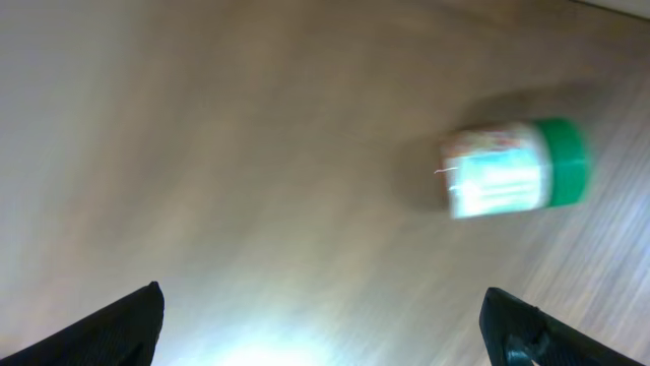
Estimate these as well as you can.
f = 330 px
Prompt: Could you check which is nearer to the camera, the surface at [529, 238] or the surface at [166, 191]?
A: the surface at [166, 191]
B: the surface at [529, 238]
Response: B

Prompt: How far from the camera would you say the brown wooden table near [203, 153] is?
A: 106.5 cm
B: 38.7 cm
C: 64.2 cm
Response: B

Prompt: How far does the surface at [266, 109] lie from the point of view of this shot?
A: 36.6 cm
B: 56.7 cm
C: 135.9 cm
D: 87.8 cm
Response: A

Prompt: Now determine: the surface at [378, 151] or the surface at [492, 328], which is farther from the camera?
A: the surface at [378, 151]
B: the surface at [492, 328]
Response: A

